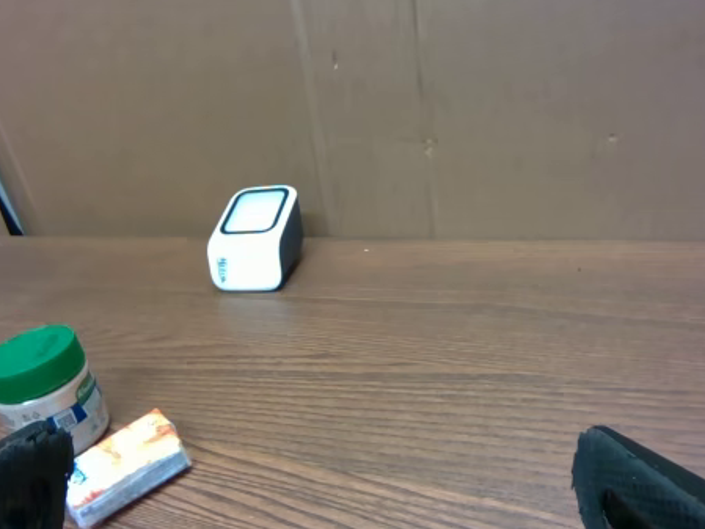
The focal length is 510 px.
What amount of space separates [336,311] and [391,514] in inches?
9.71

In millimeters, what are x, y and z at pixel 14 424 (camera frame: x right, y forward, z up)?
(-236, 344, -112)

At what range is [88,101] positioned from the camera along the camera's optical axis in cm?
78.4

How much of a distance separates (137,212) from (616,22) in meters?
0.733

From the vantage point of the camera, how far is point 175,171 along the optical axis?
0.776 m

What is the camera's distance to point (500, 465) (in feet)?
1.052

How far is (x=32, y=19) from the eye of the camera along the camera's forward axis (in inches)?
29.63

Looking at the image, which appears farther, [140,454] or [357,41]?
[357,41]

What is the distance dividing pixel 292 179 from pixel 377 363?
34.9 centimetres

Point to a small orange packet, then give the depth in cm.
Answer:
[126, 463], 32.3 cm

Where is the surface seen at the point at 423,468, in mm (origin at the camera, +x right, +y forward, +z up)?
(45, 326, -130)

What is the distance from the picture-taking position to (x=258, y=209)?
608 mm

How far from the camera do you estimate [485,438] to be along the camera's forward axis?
13.48 inches

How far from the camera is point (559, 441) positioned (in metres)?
0.332

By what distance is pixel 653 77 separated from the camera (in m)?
0.499

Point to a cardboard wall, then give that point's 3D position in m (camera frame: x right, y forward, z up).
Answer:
[465,110], at (0.126, 0.575, 0.172)

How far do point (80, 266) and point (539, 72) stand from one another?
2.200 feet

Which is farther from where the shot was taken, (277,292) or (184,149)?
(184,149)

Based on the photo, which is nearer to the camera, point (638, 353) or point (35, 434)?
point (35, 434)

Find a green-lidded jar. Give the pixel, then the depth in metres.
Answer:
(41, 385), 0.335 metres
